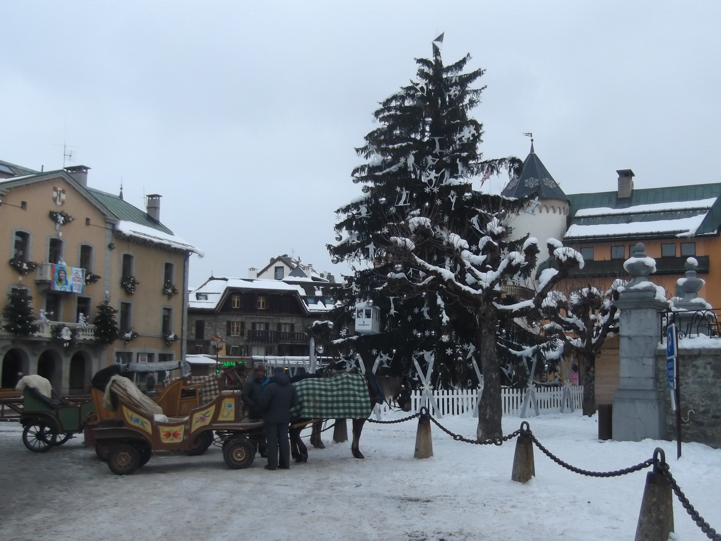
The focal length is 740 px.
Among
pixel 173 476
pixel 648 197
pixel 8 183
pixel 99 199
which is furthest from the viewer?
pixel 648 197

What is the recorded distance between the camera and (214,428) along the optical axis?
12290 mm

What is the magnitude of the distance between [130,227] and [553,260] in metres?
32.8

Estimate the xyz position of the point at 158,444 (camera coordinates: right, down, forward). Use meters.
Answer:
(-3.30, 2.85, 12.13)

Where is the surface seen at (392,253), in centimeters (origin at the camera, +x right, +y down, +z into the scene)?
(78, -41, 1776)

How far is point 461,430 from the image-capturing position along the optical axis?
63.2 feet

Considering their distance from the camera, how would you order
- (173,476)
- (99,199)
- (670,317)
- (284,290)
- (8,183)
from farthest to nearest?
1. (284,290)
2. (99,199)
3. (8,183)
4. (670,317)
5. (173,476)

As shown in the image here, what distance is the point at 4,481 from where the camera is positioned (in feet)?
37.9

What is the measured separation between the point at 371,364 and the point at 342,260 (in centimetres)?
415

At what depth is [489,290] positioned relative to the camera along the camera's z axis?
1620cm

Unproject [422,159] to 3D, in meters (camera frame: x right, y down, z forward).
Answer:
(2.27, -4.04, 26.89)

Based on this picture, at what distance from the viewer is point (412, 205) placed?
26.1 m

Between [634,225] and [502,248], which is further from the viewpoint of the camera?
[634,225]

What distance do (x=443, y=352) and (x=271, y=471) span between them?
562 inches

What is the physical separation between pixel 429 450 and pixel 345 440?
3.40 metres

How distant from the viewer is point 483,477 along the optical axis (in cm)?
1138

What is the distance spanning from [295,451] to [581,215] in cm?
4244

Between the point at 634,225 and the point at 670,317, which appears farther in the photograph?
the point at 634,225

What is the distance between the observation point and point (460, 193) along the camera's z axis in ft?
83.8

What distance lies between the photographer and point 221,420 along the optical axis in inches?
491

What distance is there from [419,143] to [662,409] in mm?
14630

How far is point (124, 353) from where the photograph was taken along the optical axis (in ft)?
141

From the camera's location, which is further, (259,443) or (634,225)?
(634,225)
